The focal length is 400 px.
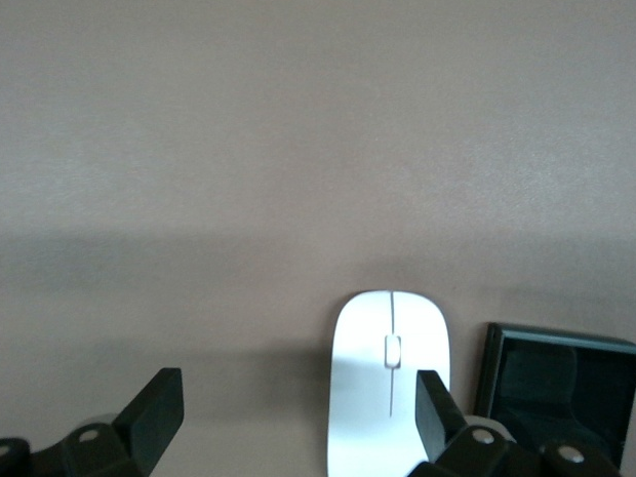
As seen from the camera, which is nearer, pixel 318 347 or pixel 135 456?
pixel 135 456

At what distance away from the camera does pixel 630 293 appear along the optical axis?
200 millimetres

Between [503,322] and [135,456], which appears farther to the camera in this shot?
[503,322]

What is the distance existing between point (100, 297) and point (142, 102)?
10.3 cm

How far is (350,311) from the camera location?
0.618 feet

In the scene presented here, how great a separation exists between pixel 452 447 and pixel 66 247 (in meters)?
0.201

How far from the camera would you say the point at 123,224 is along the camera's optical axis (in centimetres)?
20.4

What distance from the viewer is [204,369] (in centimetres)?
20.7

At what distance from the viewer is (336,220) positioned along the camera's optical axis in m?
0.202

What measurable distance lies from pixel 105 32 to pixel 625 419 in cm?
32.3

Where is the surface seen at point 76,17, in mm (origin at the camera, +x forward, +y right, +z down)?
(200, -121, -110)

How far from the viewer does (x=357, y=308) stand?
0.188m

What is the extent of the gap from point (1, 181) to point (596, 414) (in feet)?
1.058

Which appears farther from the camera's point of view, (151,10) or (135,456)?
(151,10)

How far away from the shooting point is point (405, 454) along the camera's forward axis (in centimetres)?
18.1

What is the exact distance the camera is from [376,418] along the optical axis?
0.180 metres

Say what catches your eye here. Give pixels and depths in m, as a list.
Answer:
- mouse (389, 383): 0.180 m
- phone (557, 388): 0.192 m

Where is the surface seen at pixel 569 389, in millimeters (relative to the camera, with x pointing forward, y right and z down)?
(192, 125, 75)
